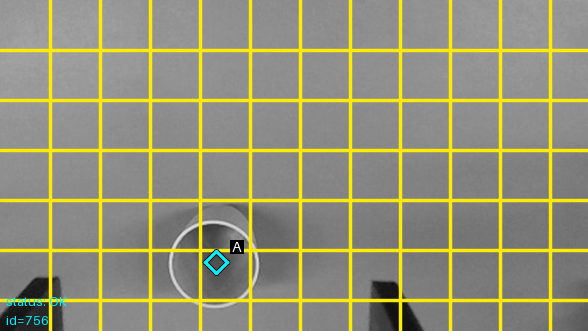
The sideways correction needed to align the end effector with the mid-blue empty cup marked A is 1.0in to the left.
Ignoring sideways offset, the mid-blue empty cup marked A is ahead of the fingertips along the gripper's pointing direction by 14.1in.
